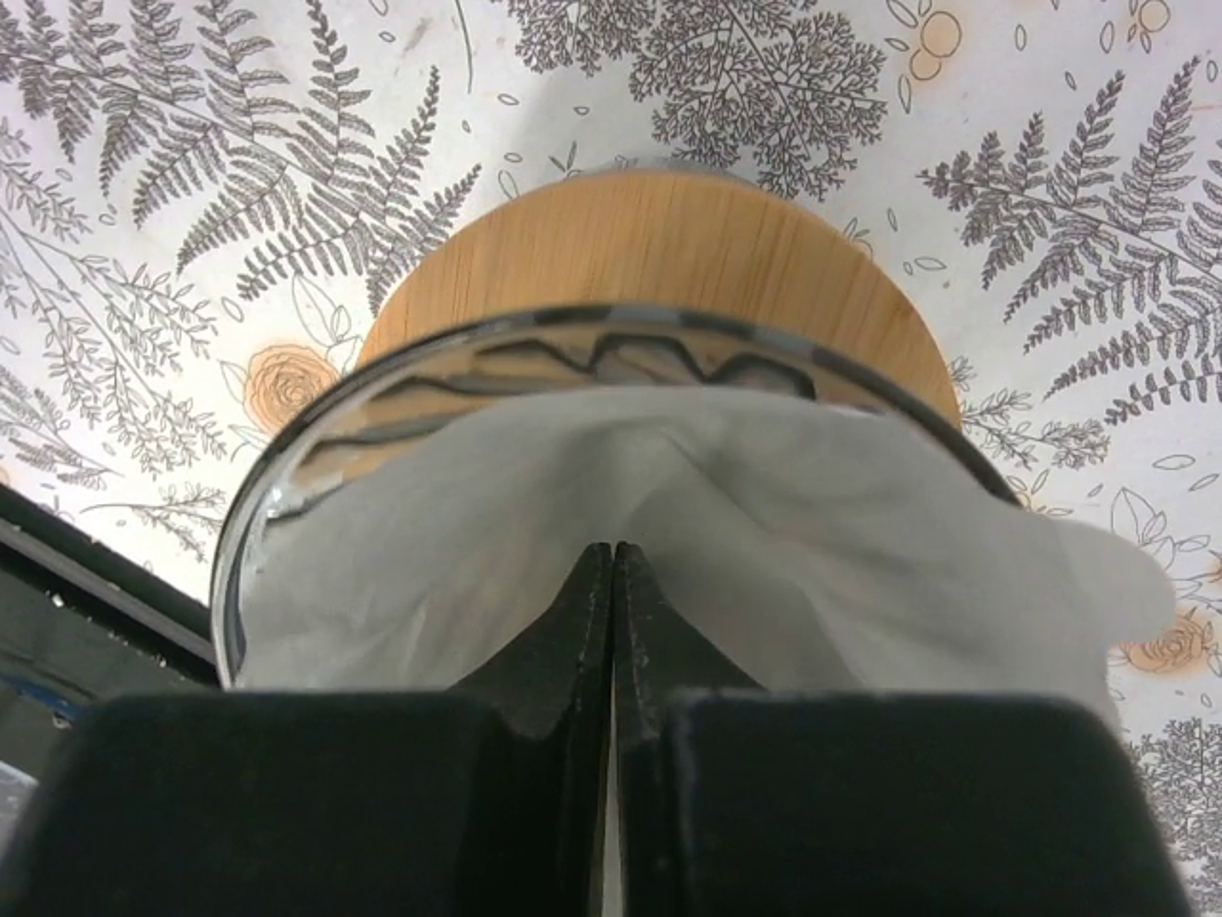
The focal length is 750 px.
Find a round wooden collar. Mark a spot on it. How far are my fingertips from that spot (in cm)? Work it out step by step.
Where the fingertips would meet: pixel (609, 564), depth ≈ 14.9 cm
Round wooden collar: pixel (690, 239), depth ≈ 12.3 cm
Ahead = object depth − fingertip depth = 12.3 − 14.9 = -2.6 cm
Right of the fingertips ≈ 1.4 cm
Down from the fingertips ≈ -5.7 cm
Total distance = √(ahead² + right² + down²) = √((-2.6)² + 1.4² + (-5.7)²) = 6.4 cm
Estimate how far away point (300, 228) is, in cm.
23.6
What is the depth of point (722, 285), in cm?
12.5
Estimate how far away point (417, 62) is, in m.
0.211
